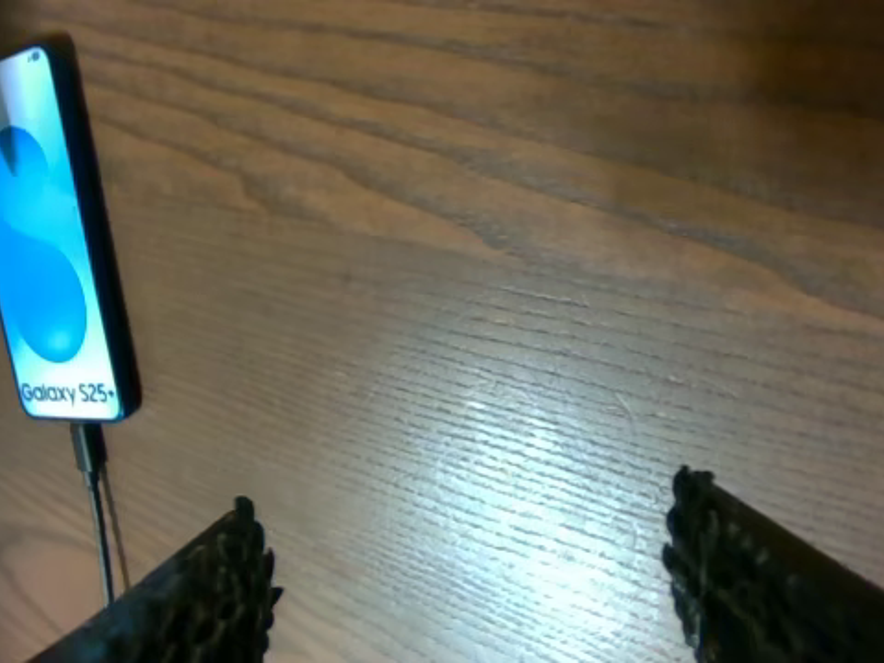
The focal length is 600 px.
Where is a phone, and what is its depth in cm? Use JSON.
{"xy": [17, 100], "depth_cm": 24.2}
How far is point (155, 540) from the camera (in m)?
0.275
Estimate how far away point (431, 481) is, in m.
0.209
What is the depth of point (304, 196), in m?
0.207
